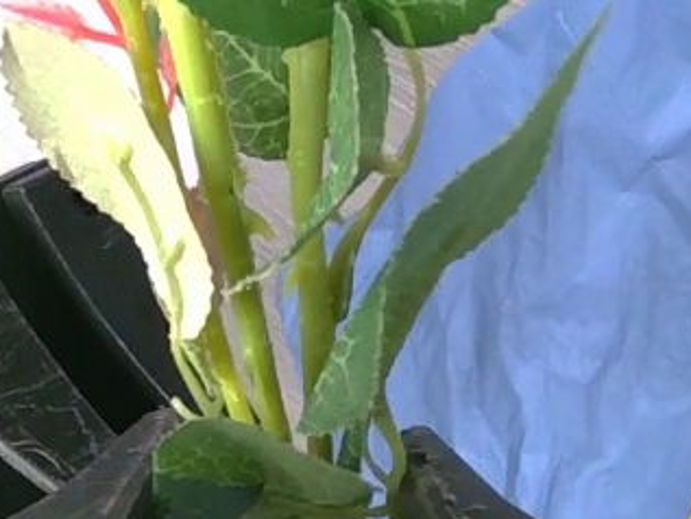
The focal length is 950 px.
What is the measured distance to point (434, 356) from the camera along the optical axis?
0.50 m

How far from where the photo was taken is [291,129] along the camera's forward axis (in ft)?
0.37

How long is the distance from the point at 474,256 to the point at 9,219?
34.4 centimetres

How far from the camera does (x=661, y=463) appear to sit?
404 mm

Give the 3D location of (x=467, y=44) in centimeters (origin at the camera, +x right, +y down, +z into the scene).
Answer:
(6.9, -12.2, 55.6)

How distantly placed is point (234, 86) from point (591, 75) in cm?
40.4

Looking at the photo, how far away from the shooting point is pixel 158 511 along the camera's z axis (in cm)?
11.4

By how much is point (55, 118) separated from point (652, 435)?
13.88 inches

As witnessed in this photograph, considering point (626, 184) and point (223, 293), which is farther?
point (626, 184)

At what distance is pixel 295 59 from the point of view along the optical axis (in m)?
0.11

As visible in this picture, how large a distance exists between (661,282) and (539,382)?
0.07 meters

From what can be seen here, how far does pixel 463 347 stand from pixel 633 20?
18.1 cm

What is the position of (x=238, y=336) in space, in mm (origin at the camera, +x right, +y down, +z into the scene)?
(-15, 11, 128)

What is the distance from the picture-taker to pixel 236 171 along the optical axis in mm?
118

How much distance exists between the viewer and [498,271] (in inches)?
19.23

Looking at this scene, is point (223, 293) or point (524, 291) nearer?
point (223, 293)

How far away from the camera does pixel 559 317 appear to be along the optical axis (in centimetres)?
45.8

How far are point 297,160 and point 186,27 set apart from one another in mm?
20

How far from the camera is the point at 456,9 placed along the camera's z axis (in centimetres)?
9.7

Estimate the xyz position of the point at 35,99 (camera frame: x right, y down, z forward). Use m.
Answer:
(-0.038, -0.019, 0.115)
